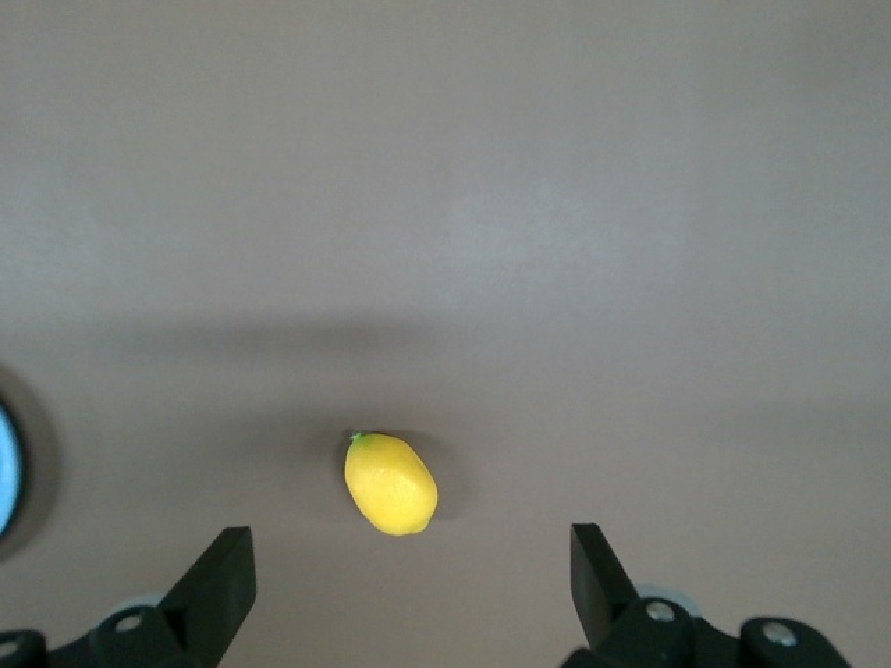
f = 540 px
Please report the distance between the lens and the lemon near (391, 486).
Around 0.411 m.
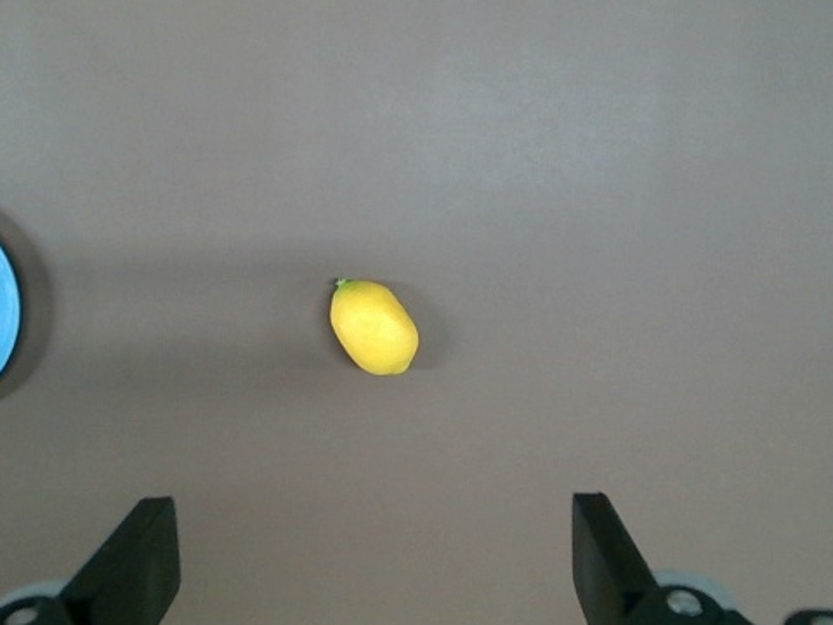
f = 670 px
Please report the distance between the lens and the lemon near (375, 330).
Around 0.547 m.
